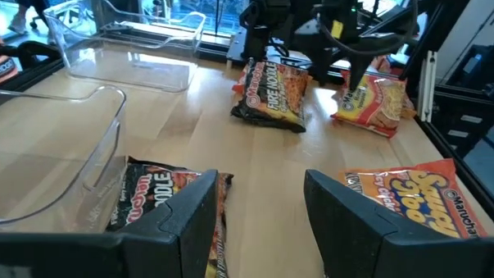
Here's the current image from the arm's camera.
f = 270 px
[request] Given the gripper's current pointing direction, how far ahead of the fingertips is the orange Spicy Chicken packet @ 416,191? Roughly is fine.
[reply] Close to 12 cm.
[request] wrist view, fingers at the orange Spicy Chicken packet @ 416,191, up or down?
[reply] Shift down.
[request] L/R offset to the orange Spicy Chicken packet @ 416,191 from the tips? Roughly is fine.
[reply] That's 16 cm to the right.
